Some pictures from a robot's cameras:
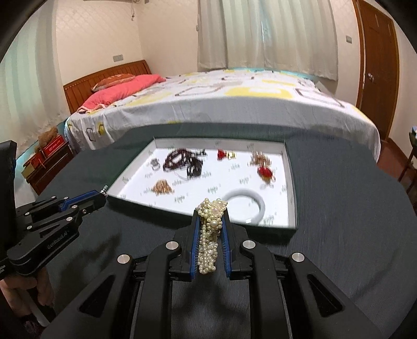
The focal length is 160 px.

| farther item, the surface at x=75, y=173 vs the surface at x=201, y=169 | the surface at x=75, y=173 |
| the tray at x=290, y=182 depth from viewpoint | 0.236 m |
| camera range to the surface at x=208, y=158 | 0.349 m |
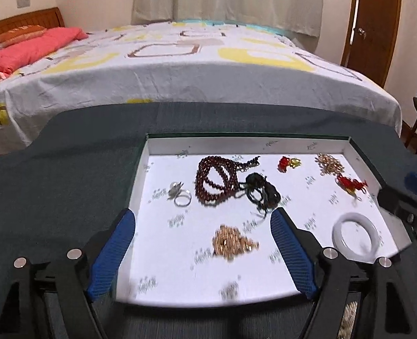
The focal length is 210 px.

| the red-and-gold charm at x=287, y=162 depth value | 0.278 m |
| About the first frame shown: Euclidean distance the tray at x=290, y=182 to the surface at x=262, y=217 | 0.076 m |
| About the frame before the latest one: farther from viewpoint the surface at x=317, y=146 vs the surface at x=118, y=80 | the surface at x=118, y=80 |
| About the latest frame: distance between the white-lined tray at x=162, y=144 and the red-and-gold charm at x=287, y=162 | 0.174 m |
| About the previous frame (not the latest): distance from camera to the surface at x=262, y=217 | 0.216 m |
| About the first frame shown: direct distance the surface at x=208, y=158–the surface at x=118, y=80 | 1.436 m |
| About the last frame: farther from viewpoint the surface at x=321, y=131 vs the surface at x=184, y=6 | the surface at x=184, y=6 |
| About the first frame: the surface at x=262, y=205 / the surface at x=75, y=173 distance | 0.553 m |
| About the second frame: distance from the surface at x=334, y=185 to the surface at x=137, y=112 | 0.391 m |
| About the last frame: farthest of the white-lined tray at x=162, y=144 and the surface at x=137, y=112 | the surface at x=137, y=112 |
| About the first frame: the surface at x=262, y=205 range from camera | 0.227 m |
